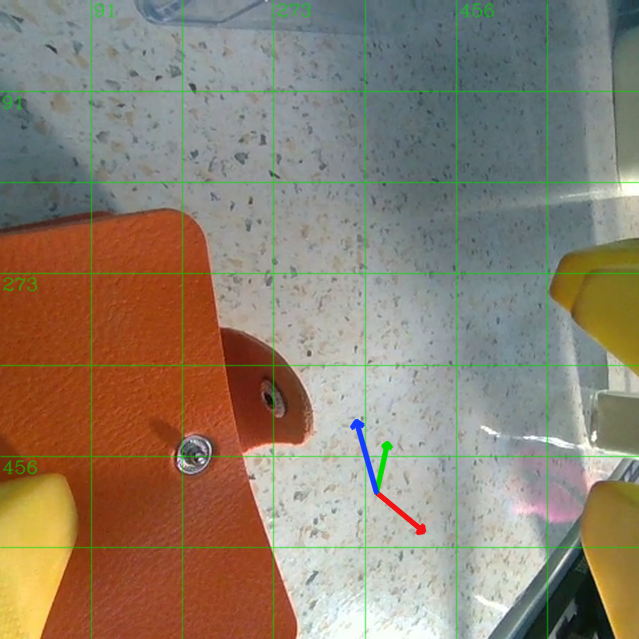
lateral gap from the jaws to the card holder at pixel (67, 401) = Left: 0.05 metres.
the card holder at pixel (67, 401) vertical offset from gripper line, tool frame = Up: 0.02 metres.
